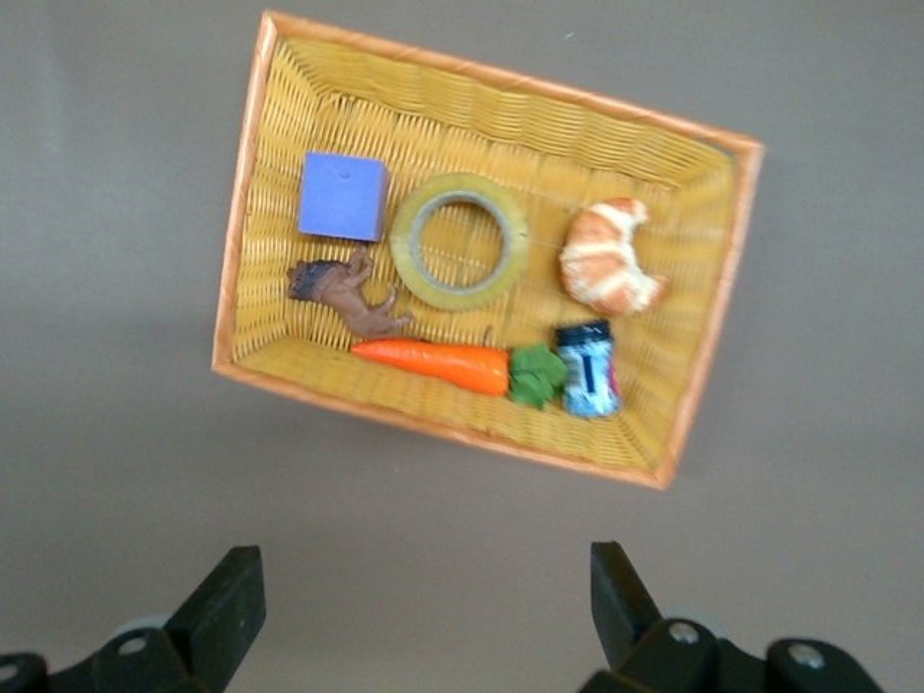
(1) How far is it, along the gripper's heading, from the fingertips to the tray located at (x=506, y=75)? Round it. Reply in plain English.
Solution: Still 28 cm.
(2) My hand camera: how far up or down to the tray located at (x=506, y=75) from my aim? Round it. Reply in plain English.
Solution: It's 23 cm up.
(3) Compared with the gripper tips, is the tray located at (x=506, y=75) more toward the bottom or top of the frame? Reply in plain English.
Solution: The tray located at (x=506, y=75) is nearer the top of the frame than the gripper tips.
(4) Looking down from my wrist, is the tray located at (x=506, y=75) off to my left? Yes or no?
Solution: no
